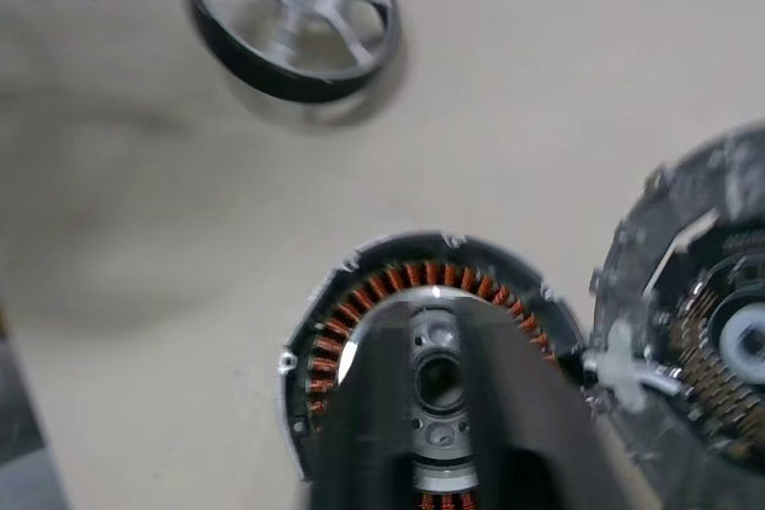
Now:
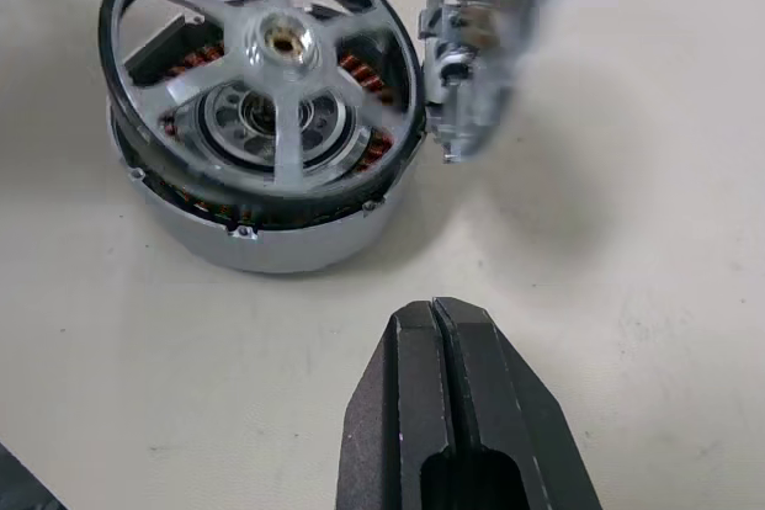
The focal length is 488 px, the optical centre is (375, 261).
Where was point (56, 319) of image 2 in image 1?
[157, 435]
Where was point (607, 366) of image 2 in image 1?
out of view
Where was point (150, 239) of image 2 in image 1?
[258, 380]
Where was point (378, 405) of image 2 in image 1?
on the gripper
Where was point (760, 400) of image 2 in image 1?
out of view
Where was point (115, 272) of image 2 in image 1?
[218, 405]
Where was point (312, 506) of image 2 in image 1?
out of view
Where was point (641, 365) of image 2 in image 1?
out of view
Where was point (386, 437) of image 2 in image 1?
on the gripper
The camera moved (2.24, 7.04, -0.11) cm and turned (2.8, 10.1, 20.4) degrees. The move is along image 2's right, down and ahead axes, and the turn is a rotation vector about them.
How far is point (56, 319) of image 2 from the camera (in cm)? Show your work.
In image 1: (157, 435)
Lens distortion: small
With the camera's turn undone = (157, 435) rotated by (-2.8, -10.1, -20.4) degrees = (130, 569)
Parallax in y = 569 − 319 = 250 px
Pixels from centre = 569 − 261 = 308 px
Depth = (focal length × move down − pixels from centre × move ahead) / parallax = (488 × 7.04 − 308 × (-0.11)) / 250 = (3435.52 − (-33.88)) / 250 = 3469.4 / 250 = 13.9 cm
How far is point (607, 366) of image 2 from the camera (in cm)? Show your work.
In image 1: out of view, so can't triangulate
Depth ≈ 15.5 cm
